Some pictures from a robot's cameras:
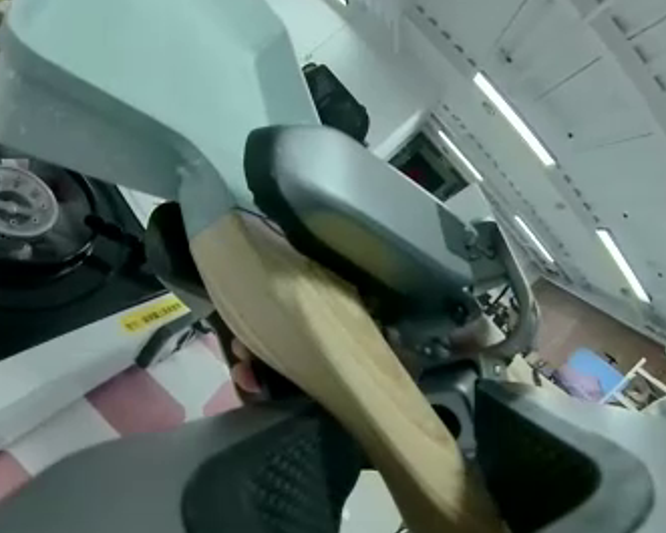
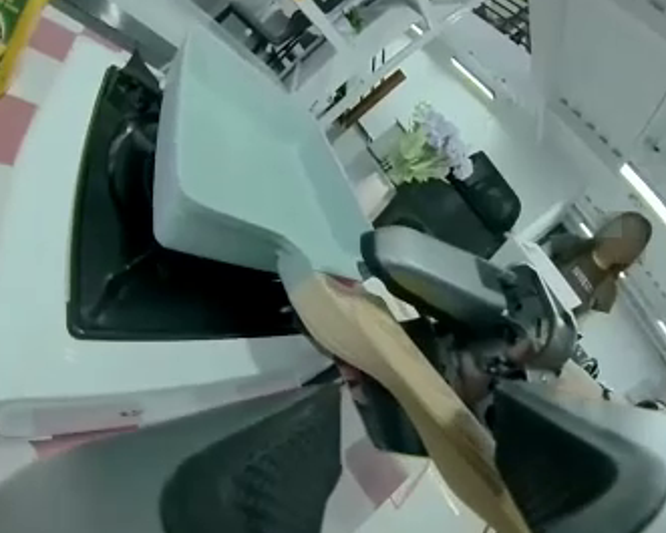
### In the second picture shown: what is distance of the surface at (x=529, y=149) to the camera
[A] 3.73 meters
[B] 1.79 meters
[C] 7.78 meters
A

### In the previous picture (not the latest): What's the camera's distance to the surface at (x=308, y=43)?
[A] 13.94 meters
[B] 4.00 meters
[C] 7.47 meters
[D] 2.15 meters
B

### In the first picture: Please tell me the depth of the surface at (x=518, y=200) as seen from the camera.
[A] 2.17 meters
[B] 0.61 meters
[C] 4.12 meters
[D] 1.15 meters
C

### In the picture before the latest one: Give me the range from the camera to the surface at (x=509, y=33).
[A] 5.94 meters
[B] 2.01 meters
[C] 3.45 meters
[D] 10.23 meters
B

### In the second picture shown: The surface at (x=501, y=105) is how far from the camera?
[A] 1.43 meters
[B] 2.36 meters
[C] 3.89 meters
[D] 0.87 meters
C

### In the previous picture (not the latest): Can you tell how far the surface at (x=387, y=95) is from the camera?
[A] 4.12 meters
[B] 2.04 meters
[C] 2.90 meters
A

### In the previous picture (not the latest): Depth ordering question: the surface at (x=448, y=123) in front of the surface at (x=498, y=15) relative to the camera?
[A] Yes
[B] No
B

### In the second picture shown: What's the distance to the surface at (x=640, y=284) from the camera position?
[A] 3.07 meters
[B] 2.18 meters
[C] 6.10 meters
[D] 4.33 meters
A

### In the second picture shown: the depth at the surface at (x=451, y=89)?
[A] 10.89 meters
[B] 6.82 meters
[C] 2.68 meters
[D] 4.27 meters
D

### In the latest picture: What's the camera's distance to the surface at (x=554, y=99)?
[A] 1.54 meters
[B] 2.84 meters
B

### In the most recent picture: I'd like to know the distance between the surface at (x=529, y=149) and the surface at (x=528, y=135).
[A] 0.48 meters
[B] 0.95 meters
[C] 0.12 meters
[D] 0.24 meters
D

